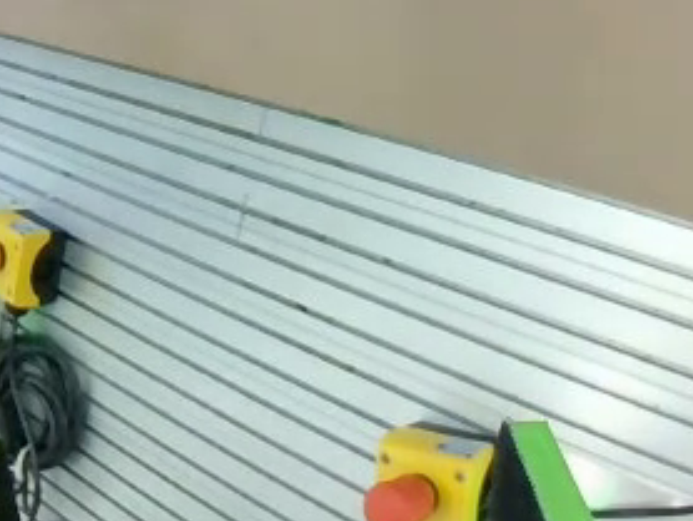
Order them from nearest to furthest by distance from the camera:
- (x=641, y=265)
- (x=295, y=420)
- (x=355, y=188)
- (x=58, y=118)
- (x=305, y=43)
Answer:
(x=305, y=43) → (x=641, y=265) → (x=355, y=188) → (x=295, y=420) → (x=58, y=118)

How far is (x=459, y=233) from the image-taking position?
637 mm

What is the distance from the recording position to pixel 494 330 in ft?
2.07

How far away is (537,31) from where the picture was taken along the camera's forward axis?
45.1 centimetres

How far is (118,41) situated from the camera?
616mm

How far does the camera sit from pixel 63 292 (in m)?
0.89

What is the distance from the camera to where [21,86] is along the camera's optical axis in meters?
0.90

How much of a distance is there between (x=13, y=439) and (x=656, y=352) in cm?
66.0

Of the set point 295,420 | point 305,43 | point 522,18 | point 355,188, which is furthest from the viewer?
point 295,420

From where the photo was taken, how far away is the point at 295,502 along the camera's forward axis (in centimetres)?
74.5

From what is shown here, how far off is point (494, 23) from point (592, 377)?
0.26m

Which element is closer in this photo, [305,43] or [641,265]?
[305,43]

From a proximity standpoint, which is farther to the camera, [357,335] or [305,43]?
[357,335]

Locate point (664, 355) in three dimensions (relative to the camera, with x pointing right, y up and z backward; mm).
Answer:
(207, -63, -565)

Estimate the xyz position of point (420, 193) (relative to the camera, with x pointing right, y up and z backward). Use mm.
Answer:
(53, 48, -652)

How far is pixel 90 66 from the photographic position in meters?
0.83

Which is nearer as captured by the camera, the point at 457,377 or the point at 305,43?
the point at 305,43

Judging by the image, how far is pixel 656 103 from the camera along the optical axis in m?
0.42

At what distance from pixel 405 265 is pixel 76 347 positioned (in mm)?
394

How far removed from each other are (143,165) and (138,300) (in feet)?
0.41

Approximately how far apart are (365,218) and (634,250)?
207 millimetres

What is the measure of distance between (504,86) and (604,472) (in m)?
0.28

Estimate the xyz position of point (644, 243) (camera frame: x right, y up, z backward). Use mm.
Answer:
(192, 9, -565)
